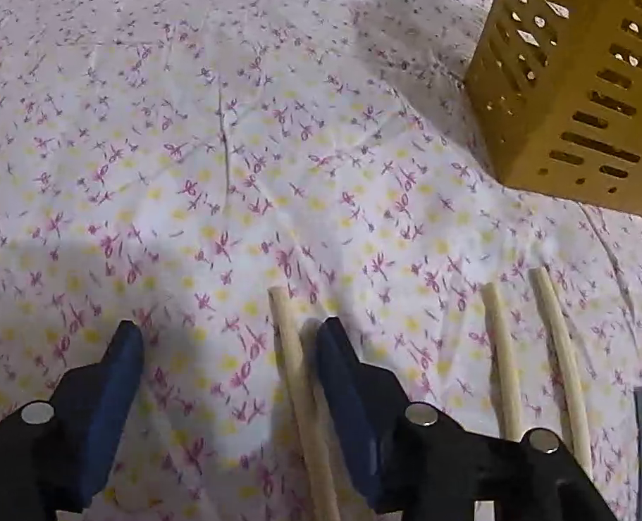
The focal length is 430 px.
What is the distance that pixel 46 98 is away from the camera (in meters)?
0.154

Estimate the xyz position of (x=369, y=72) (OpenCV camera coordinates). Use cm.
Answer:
(2.6, -8.7, 19.1)

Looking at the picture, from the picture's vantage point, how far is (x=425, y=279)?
14.0 centimetres

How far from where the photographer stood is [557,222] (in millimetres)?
166

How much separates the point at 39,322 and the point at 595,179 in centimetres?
22.3

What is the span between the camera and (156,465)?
9.9 cm

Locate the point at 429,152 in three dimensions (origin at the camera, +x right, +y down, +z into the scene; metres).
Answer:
(0.045, -0.042, 0.169)

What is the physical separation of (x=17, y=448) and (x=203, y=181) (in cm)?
10.7

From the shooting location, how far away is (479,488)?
2.88 inches

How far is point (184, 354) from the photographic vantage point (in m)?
0.115

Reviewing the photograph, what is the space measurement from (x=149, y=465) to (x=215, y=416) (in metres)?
0.022

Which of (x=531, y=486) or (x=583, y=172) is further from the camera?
(x=583, y=172)

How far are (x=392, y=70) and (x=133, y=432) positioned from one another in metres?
0.186

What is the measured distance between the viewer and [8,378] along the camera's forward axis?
99 millimetres

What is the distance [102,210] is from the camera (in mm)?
131

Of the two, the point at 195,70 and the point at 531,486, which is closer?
the point at 531,486

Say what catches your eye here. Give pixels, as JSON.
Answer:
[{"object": "yellow slotted utensil holder", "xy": [614, 58]}]

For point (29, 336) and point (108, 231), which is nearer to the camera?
point (29, 336)
